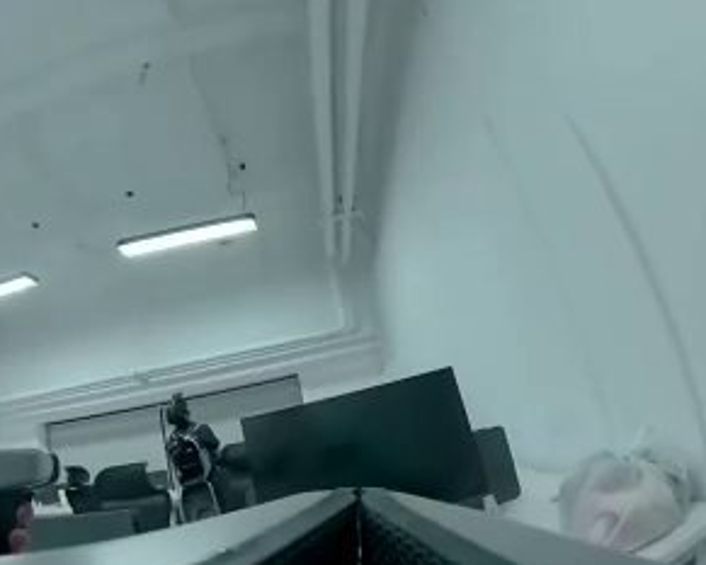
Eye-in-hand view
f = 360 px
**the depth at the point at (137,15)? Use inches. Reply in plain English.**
The distance from the camera to the point at (137,15) is 68.3 in.

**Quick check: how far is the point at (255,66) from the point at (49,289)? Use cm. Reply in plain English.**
Measured in 3D, the distance from the point at (255,66) to the point at (49,289) is 369.4 cm.

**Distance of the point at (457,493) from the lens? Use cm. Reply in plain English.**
The point at (457,493) is at a depth of 86.7 cm.

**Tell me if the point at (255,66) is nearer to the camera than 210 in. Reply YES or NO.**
YES.

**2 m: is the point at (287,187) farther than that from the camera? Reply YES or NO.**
YES.

